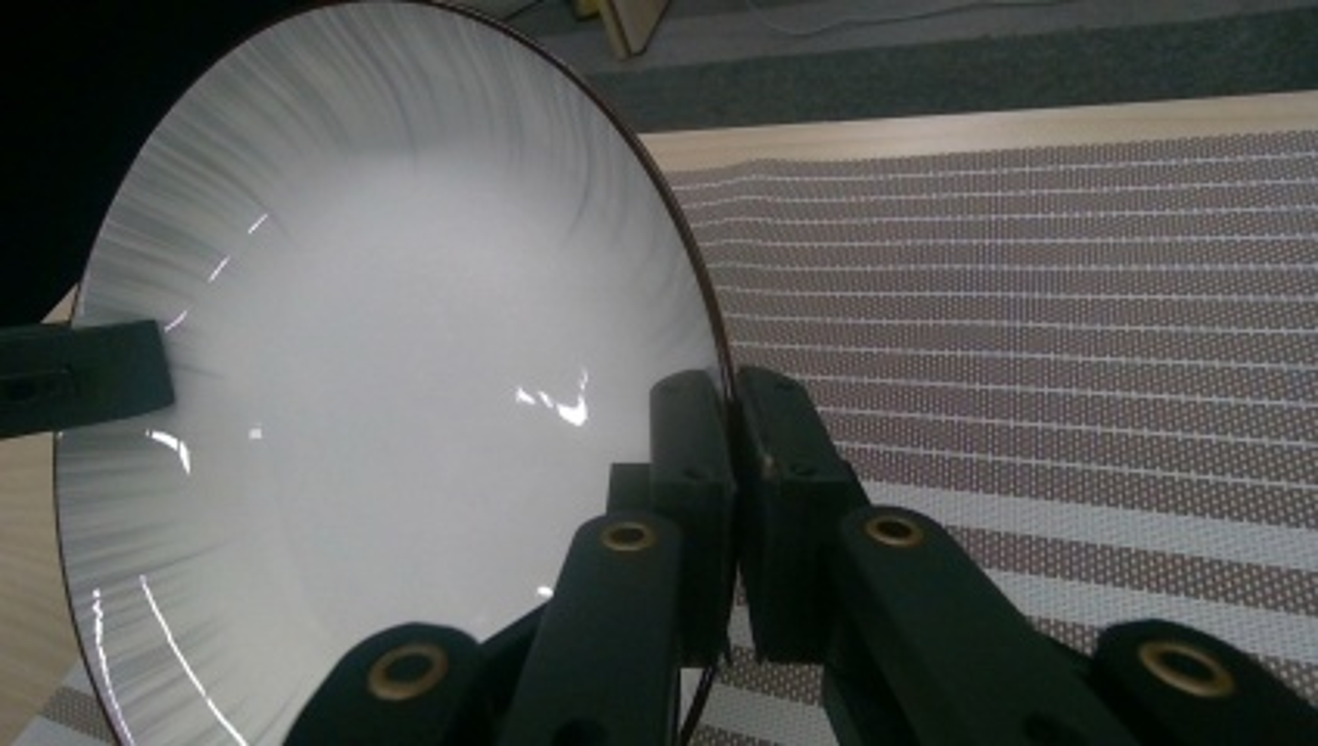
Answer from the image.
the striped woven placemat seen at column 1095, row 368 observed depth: 217 mm.
